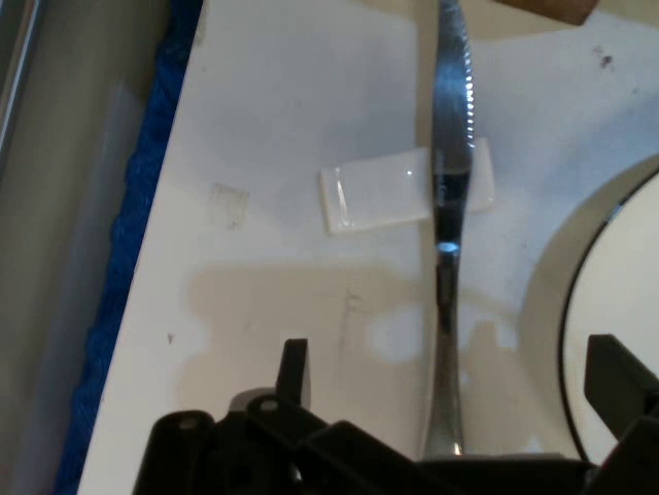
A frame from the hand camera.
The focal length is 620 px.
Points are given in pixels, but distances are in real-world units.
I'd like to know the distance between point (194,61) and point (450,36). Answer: Around 12.0 cm.
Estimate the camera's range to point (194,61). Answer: Around 29.9 cm.
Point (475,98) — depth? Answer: Around 27.7 cm.
